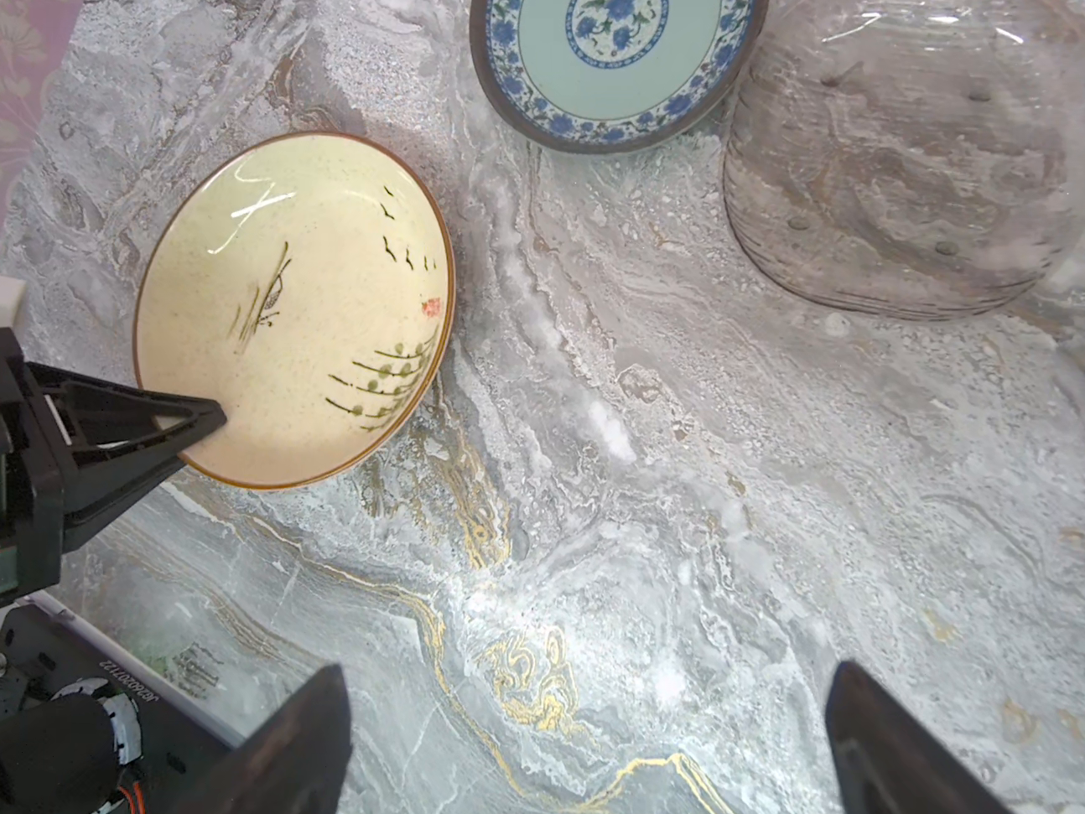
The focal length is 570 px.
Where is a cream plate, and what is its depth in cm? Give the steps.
Location: (297, 298)
Opposite edges: (214, 174), (380, 444)
Size in pixels = √((380 − 214)² + (444 − 174)²) = 317 px
Actual size ≈ 17.3 cm
Depth = focal length × actual size ÷ size in pixels = 570 × 17.3 ÷ 317 = 31.1 cm
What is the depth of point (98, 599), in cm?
34.9
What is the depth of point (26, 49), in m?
0.436
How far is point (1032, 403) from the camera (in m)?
0.237
